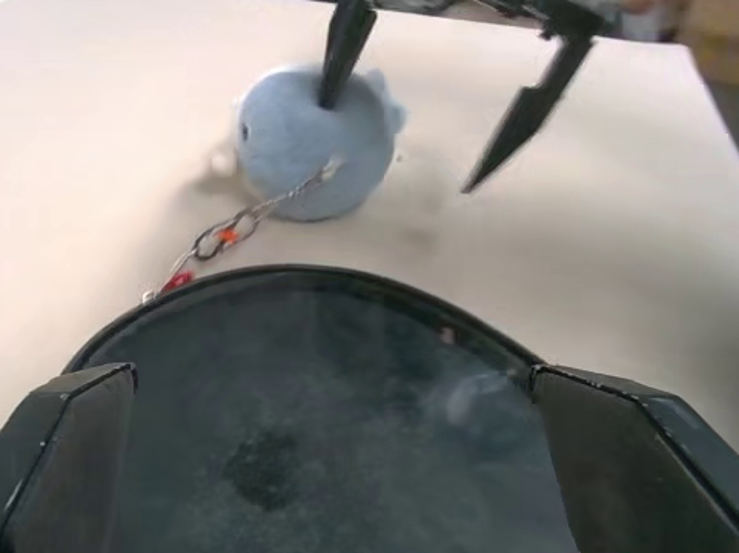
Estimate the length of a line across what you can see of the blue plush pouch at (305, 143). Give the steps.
Real span ≈ 7.7 cm
Opposite edges: (236, 139), (394, 150)
Span in pixels = √((394 − 236)² + (150 − 139)²) = 158 px
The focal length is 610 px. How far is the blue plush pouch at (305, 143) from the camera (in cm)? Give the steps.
Depth = focal length × real span / span in pixels = 610 × 7.7 / 158 = 29.7 cm
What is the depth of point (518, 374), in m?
0.217
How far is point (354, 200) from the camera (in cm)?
30.4
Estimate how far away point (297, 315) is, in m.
0.229
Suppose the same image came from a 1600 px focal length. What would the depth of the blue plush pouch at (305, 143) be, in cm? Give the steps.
Depth = focal length × real span / span in pixels = 1600 × 7.7 / 158 = 78.0 cm
